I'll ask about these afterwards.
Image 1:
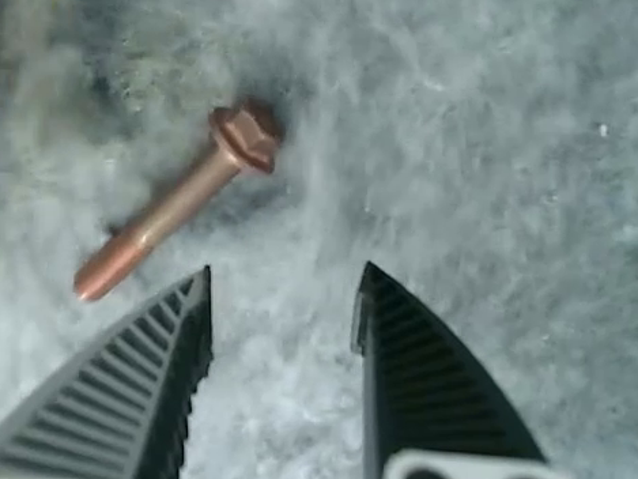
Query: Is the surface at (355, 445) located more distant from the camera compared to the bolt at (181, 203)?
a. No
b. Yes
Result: b.
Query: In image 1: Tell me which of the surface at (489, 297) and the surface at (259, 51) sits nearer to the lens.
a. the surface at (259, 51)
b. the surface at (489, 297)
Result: a.
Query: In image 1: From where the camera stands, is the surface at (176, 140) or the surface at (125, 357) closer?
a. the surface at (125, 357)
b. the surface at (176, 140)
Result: a.
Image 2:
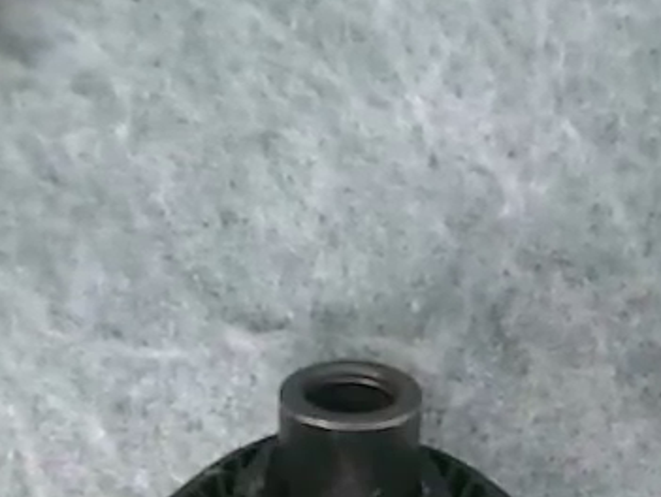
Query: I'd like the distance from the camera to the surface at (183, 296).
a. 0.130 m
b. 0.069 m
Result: a.
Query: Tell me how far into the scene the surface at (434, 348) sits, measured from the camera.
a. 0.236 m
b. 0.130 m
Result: b.
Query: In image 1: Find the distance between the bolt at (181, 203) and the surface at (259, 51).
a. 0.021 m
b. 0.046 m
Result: b.
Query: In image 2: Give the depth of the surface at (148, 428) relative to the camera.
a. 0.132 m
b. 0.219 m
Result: a.
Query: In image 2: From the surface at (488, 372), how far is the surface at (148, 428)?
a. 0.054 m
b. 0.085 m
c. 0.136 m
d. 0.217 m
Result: a.
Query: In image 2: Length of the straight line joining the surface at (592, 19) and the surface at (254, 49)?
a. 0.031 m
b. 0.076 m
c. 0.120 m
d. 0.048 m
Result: d.
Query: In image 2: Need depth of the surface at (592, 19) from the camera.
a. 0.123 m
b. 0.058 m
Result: a.
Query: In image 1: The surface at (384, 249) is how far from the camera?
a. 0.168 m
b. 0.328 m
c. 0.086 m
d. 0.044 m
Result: a.
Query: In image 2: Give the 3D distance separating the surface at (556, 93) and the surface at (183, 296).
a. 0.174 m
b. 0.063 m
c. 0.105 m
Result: b.
